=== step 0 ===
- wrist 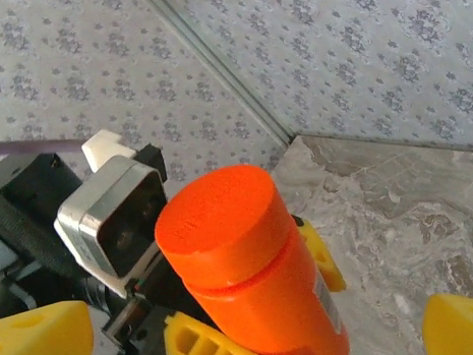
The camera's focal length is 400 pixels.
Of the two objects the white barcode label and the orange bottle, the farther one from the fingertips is the white barcode label.
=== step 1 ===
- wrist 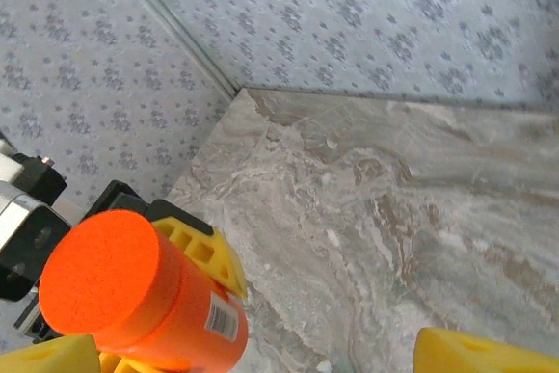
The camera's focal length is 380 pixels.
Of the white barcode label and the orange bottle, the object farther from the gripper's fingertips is the white barcode label.
